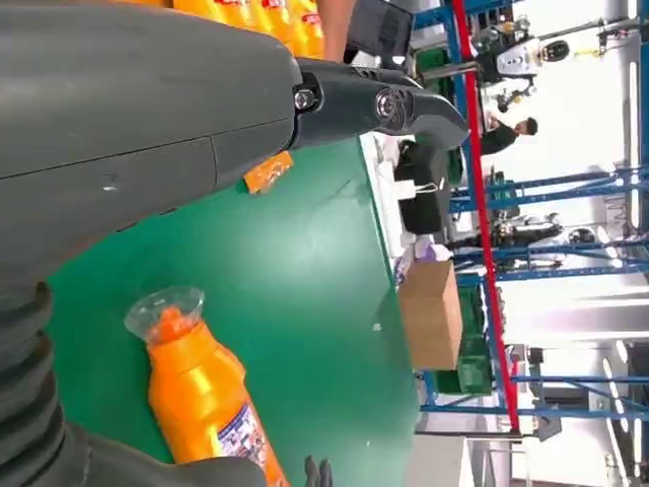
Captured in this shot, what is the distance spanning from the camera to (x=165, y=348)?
33.5 centimetres

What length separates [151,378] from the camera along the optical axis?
34.9cm

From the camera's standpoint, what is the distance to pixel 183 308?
34.3cm

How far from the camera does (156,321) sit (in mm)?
337

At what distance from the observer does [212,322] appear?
0.440 metres

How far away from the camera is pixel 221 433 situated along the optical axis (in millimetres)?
351

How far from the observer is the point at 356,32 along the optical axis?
0.853m
